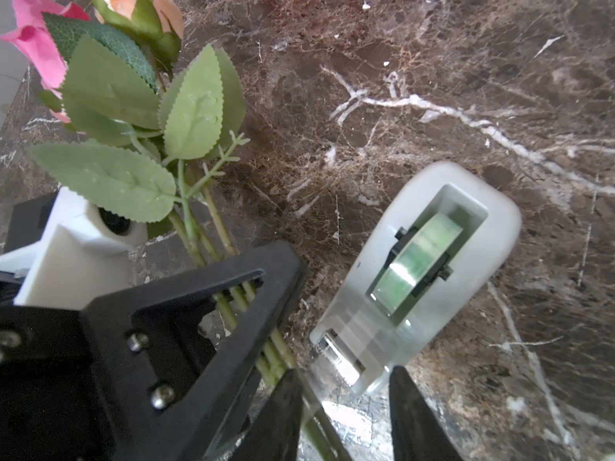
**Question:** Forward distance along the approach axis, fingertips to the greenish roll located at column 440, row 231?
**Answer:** about 0.034 metres

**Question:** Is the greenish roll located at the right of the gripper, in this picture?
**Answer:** yep

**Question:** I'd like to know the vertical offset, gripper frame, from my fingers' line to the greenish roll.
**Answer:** 0.040 metres up

